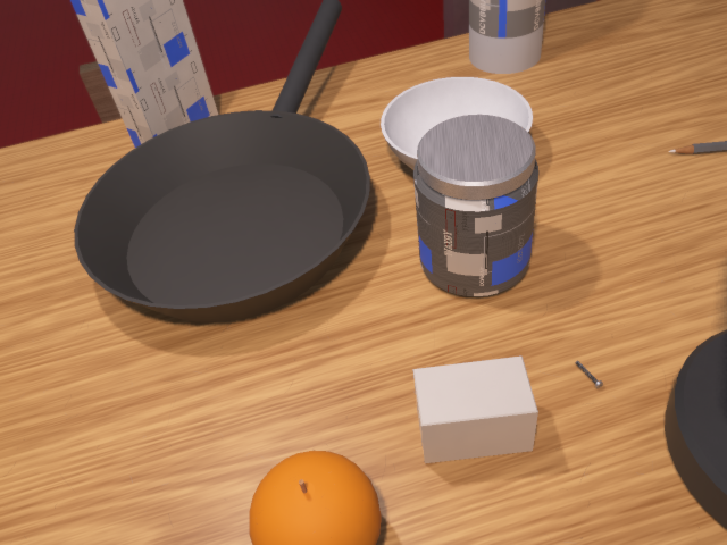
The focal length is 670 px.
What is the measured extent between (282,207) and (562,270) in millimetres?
242

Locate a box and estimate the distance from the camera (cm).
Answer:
(475, 409), 38.2 cm

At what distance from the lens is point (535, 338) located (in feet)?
1.533

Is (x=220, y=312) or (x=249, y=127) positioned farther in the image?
(x=249, y=127)

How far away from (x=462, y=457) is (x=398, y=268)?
0.169 meters

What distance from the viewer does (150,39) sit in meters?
0.592

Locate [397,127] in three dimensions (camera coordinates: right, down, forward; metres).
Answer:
(0.031, -0.132, 0.615)

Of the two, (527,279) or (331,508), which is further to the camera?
(527,279)

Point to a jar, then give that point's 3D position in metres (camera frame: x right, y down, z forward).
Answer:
[475,203], at (0.072, -0.044, 0.432)

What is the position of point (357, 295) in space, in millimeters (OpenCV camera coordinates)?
(-5, 18, 513)

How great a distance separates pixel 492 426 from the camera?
1.265ft

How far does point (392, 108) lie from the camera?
610mm

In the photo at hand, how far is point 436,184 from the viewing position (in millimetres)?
435

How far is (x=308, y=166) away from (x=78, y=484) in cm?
32.6

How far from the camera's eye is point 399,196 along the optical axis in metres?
0.586

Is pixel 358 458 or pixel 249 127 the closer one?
pixel 358 458

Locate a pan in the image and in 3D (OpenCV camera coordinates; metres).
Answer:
(228, 206), at (-0.120, -0.059, 0.598)

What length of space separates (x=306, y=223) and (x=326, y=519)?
29.1 centimetres

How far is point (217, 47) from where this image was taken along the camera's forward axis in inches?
108.25

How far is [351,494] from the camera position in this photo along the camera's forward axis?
0.342m
